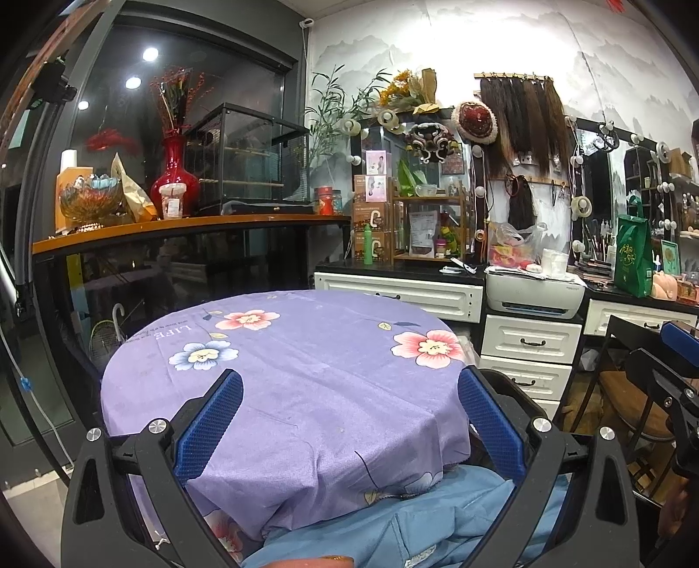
pixel (179, 109) range from camera (feet): 2.5
pixel (313, 93) range from camera (feet): 4.8
pixel (461, 508) range from camera (feet): 0.8
pixel (288, 170) range from camera (feet): 5.2
pixel (360, 222) range from camera (feet): 4.6
pixel (197, 282) range from camera (feet): 5.9
camera-to-pixel (299, 152) distance (feet): 5.0
estimated 3D distance, pixel (288, 170) to pixel (299, 152) (feet): 0.4
